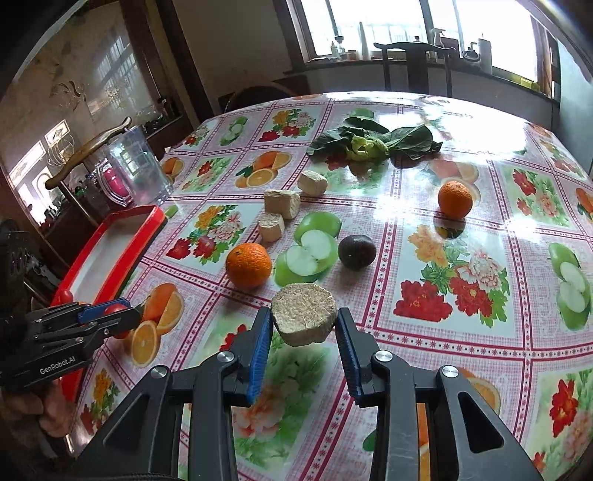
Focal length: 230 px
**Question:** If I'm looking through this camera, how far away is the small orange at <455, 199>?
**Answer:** 6.4in

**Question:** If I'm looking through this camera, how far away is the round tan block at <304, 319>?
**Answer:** 4.3in

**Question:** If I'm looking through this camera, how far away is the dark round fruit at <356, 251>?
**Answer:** 6.2in

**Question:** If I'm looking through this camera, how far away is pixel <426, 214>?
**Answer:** 7.4in

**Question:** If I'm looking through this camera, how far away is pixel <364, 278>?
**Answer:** 6.4in

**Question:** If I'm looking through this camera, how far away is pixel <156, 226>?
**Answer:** 10.5in

